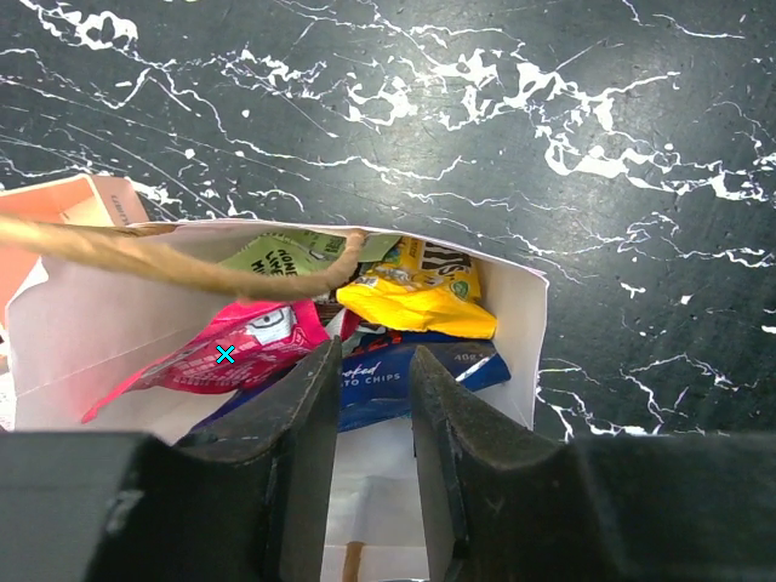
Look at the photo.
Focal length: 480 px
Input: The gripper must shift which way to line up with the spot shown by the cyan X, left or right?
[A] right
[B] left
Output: B
